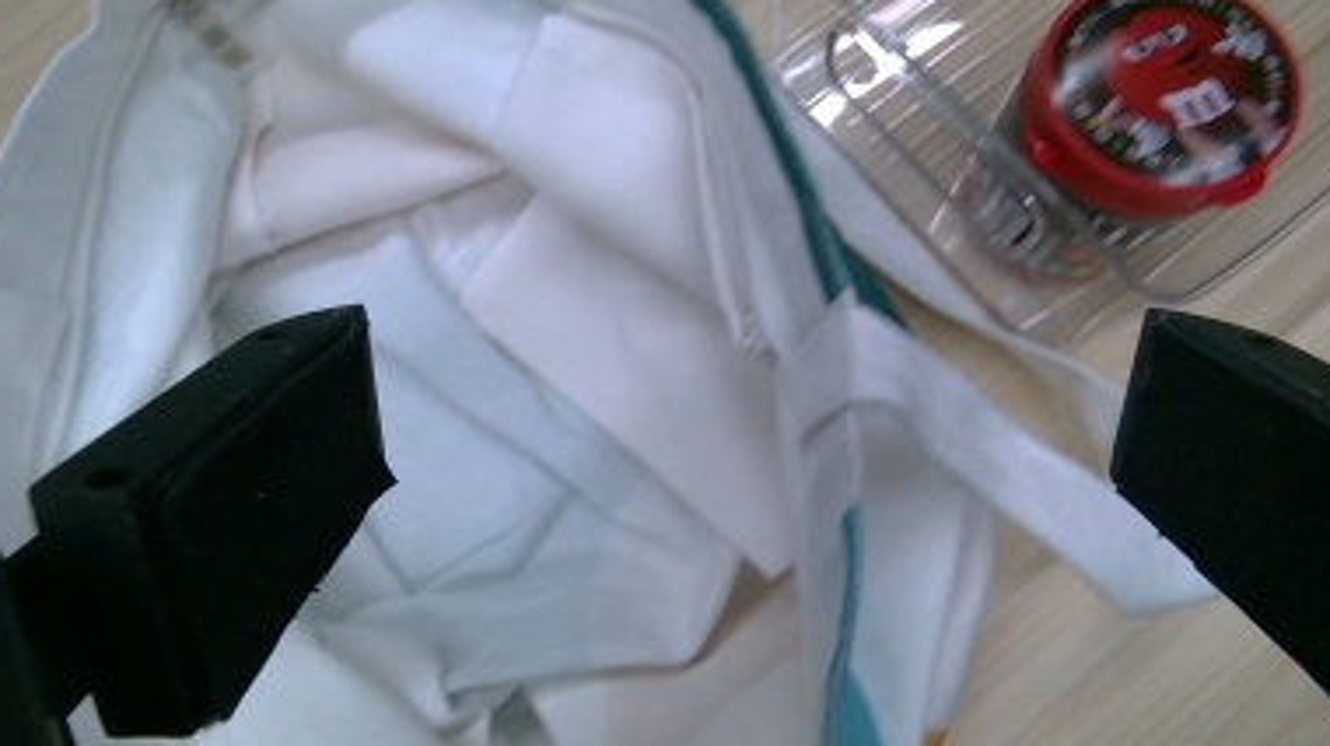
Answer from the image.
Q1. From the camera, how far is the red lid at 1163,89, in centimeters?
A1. Its depth is about 19.0 centimeters.

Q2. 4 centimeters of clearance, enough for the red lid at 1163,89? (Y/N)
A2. N

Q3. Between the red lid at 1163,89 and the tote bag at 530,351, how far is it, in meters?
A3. Roughly 0.203 meters in a straight line.

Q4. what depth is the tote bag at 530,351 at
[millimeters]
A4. Looks like 265 millimeters.

